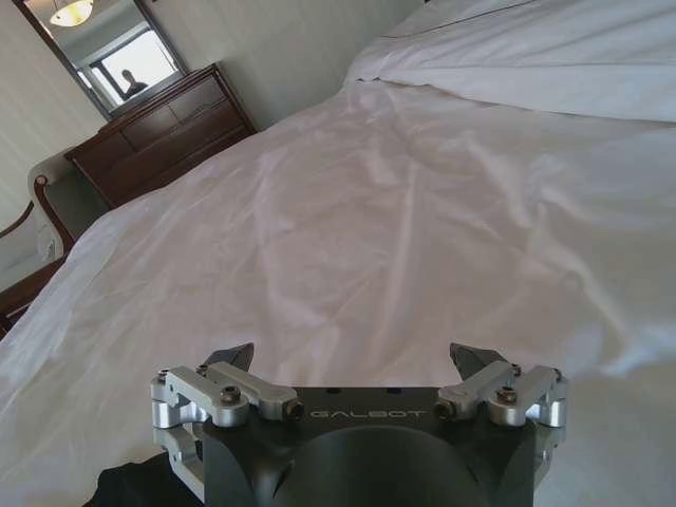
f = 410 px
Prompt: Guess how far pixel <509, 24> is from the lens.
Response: 23.6 inches.

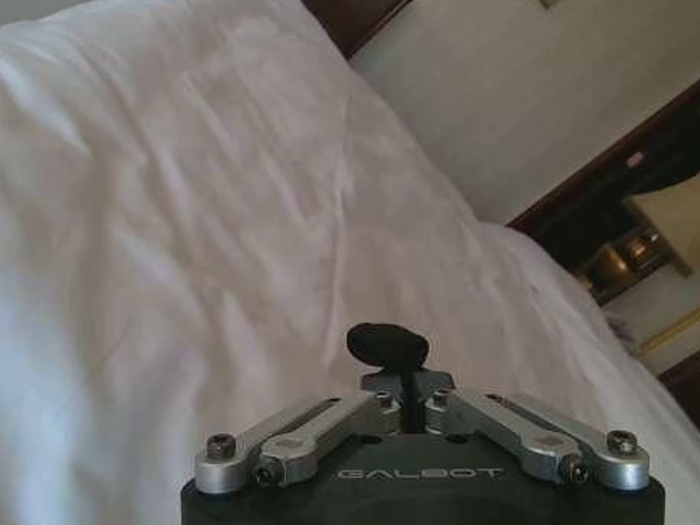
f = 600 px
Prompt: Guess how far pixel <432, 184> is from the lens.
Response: 50.1 inches.

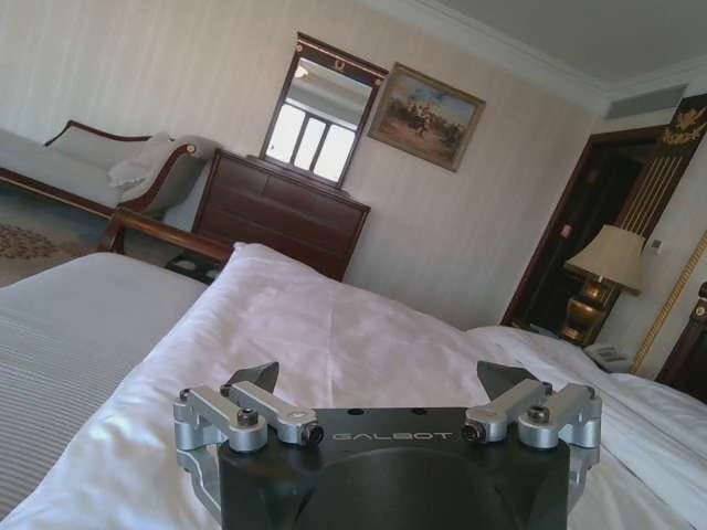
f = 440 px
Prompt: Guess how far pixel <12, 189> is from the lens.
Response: 125.1 inches.

